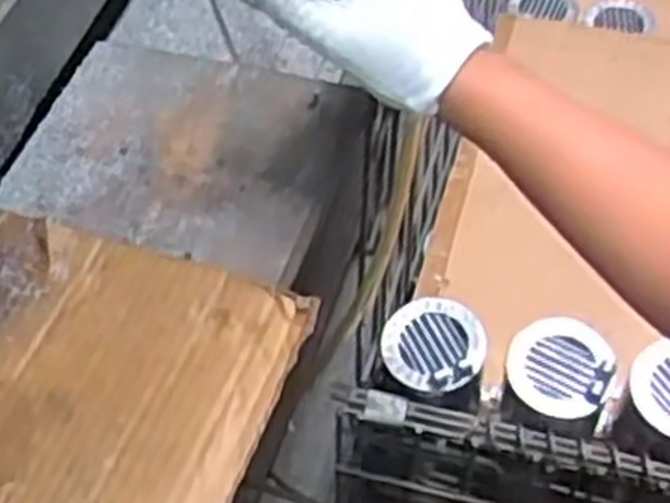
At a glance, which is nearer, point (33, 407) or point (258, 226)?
point (33, 407)

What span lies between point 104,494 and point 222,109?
266 millimetres

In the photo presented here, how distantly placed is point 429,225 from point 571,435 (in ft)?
0.977

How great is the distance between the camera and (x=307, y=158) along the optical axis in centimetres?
62.3

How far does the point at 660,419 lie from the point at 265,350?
409 millimetres

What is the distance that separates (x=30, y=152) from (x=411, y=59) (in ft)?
0.912

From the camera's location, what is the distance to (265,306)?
552 mm

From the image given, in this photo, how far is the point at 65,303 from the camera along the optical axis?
1.872 ft

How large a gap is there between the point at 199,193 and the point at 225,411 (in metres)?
0.153

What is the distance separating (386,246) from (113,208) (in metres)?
0.211

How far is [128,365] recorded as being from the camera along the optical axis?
21.52 inches

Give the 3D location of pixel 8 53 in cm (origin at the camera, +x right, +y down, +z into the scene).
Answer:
(-21.6, -13.1, 66.6)

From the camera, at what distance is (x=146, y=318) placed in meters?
0.557

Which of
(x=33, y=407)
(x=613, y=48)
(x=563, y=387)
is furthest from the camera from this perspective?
(x=613, y=48)

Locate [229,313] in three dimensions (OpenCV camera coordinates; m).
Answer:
(-0.057, 0.034, 0.553)

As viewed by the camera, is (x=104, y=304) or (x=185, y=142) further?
(x=185, y=142)

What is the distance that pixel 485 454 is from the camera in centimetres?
88.3

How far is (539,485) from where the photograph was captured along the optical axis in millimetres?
895

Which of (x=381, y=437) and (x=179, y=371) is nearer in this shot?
(x=179, y=371)

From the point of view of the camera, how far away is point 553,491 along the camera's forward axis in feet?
2.928

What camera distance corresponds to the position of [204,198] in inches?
24.07

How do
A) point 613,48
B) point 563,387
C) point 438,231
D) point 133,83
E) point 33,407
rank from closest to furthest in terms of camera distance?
point 33,407 → point 133,83 → point 563,387 → point 438,231 → point 613,48

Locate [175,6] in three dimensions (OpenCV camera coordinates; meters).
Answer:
(-0.130, -0.200, 0.829)
